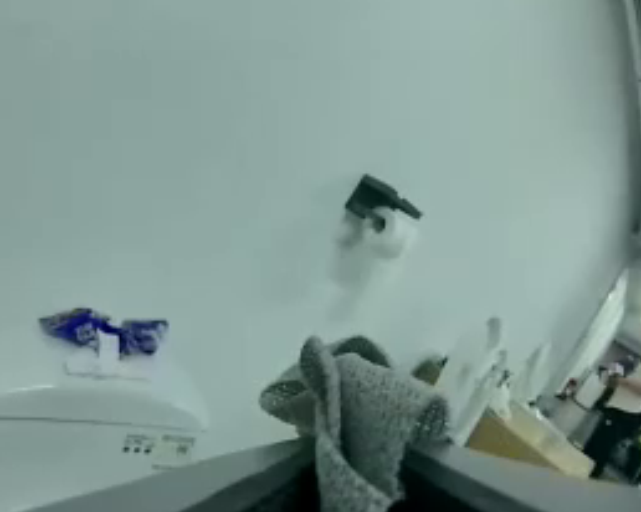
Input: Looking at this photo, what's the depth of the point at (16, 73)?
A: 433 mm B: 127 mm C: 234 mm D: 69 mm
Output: A
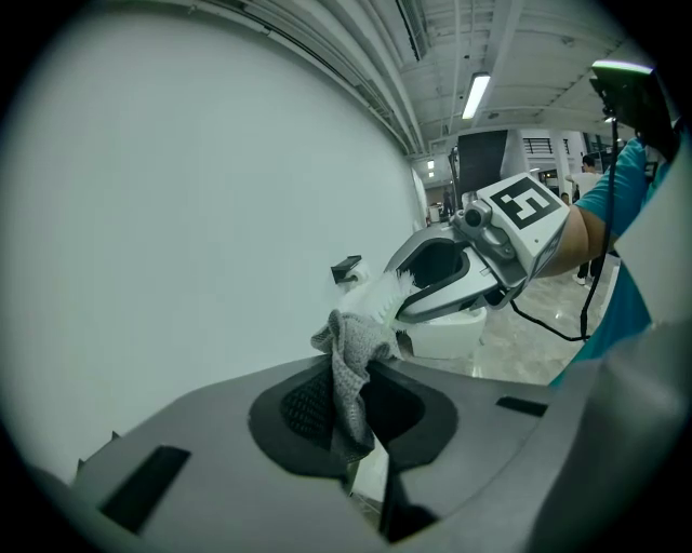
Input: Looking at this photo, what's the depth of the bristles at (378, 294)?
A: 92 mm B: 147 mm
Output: B
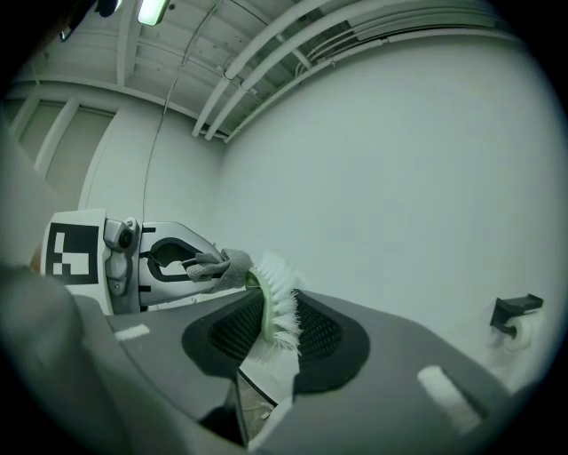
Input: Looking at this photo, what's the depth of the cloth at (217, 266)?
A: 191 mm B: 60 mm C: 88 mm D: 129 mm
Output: D
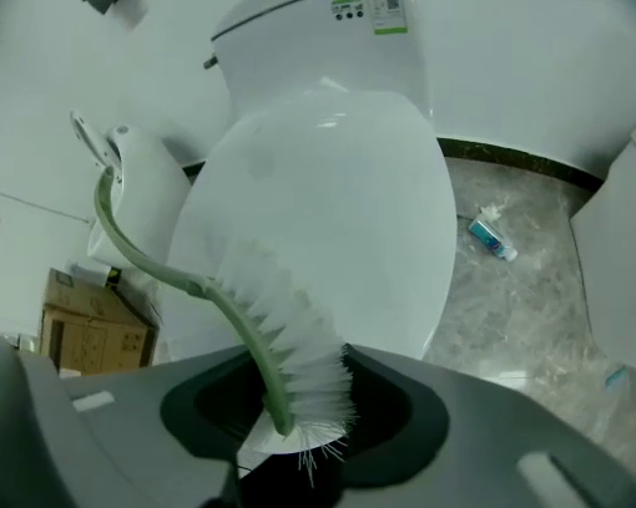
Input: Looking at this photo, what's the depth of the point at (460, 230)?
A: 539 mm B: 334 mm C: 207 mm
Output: A
